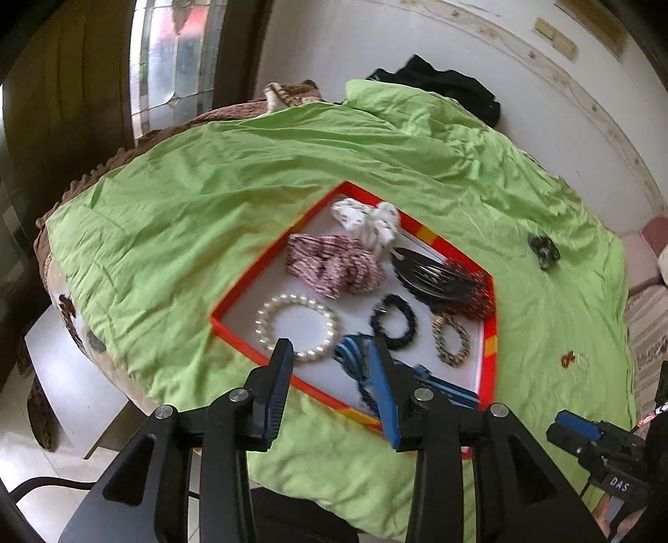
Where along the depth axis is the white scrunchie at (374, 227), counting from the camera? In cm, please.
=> about 28.2 cm
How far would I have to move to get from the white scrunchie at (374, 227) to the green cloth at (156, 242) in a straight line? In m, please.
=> about 0.241 m
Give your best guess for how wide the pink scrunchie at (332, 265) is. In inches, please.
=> about 3.7 in
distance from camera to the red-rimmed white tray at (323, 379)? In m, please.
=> about 0.198 m
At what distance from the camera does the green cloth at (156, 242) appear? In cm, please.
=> about 22.2 cm
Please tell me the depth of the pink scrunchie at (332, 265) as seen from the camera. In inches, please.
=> about 9.2 in
